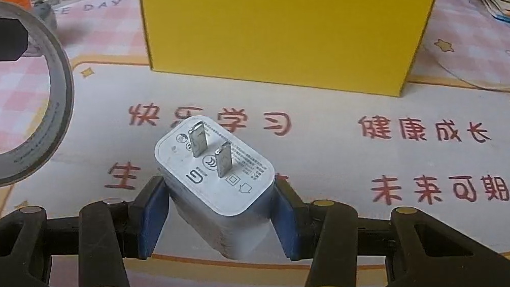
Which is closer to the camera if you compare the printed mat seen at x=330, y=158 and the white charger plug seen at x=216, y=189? the white charger plug
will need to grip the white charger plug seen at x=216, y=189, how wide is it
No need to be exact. 5 centimeters
